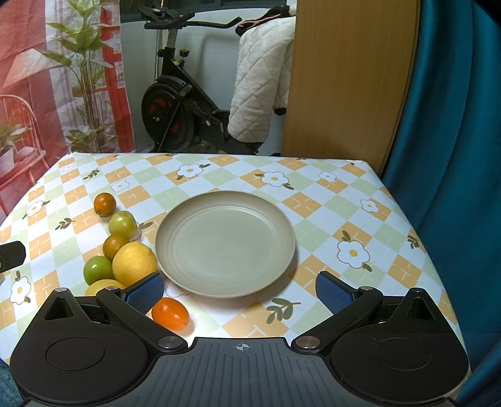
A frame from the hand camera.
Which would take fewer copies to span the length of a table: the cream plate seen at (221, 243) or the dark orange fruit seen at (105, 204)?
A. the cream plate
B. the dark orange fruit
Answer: A.
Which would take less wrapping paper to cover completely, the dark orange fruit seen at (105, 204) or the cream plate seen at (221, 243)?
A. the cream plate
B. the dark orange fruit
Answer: B.
